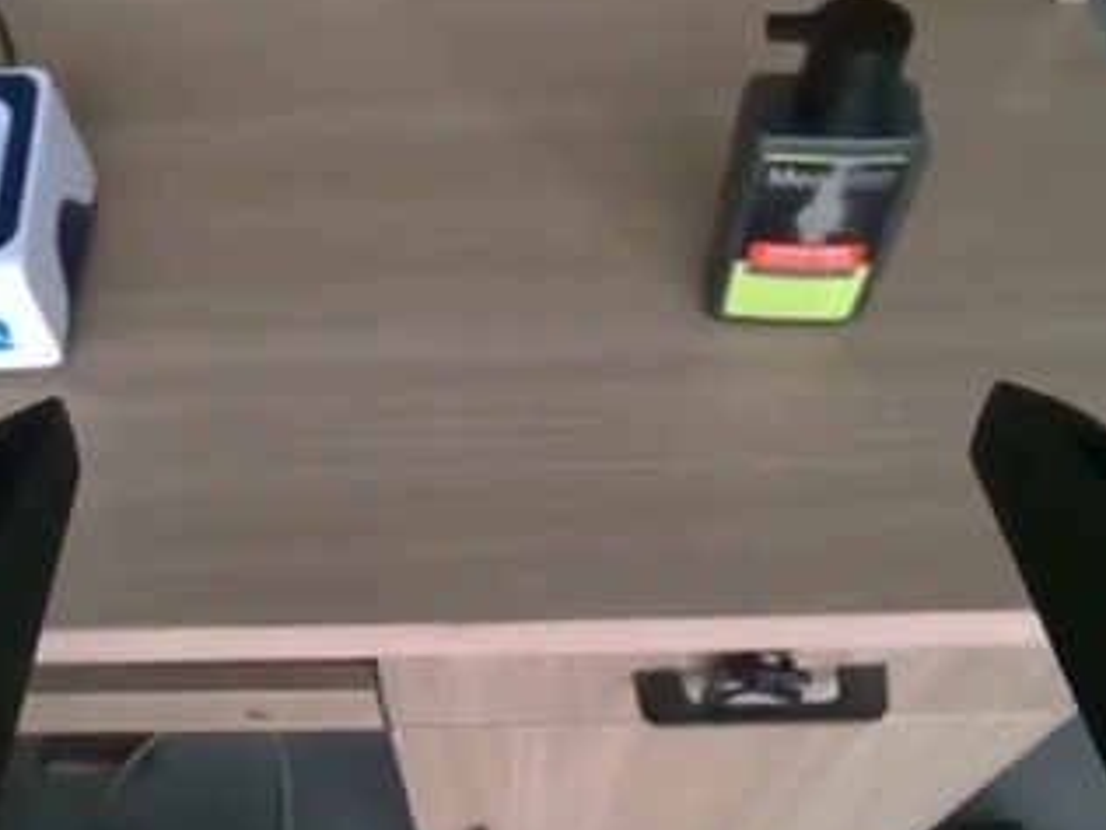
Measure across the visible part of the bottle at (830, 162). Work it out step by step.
Physical span ≈ 6.5 cm
Endpoints: (731, 142), (916, 181)
Span in the image = √((916 - 731)² + (181 - 142)²) = 189 px
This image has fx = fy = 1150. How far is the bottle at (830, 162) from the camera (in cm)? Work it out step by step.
Depth = focal length × physical span / span in the image = 1150 × 6.5 / 189 = 39.6 cm
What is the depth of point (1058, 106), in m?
0.535
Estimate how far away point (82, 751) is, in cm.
112.3
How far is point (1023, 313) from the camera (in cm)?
47.3
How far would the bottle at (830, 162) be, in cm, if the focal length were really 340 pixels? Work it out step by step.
Depth = focal length × physical span / span in the image = 340 × 6.5 / 189 = 11.7 cm
